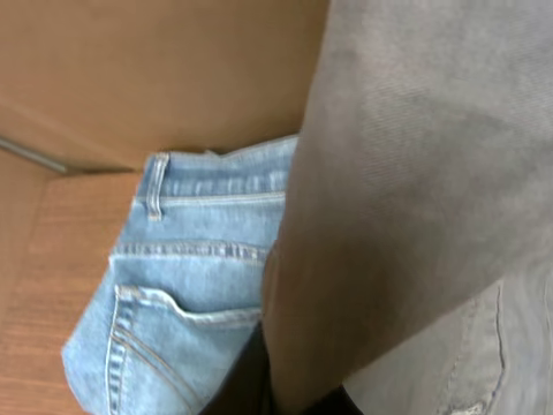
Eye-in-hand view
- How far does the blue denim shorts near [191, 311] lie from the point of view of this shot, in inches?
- That's 10.2 in.
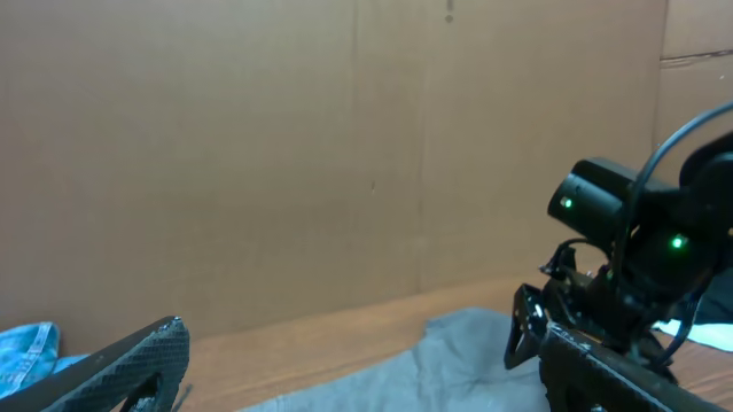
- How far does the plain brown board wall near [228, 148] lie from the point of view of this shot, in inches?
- That's 21.9 in.
